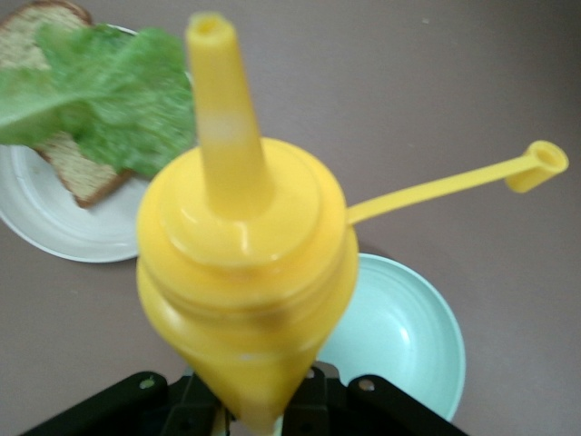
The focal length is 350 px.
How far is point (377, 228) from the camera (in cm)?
32.7
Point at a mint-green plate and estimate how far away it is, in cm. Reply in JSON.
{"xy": [396, 333], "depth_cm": 32.4}
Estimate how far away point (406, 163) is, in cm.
32.6
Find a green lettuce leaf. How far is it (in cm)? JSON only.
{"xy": [115, 90], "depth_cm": 26.5}
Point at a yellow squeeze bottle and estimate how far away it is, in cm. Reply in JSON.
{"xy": [247, 265], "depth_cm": 6.2}
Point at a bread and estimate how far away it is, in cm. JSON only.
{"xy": [89, 181], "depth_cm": 29.6}
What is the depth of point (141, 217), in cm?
7.2
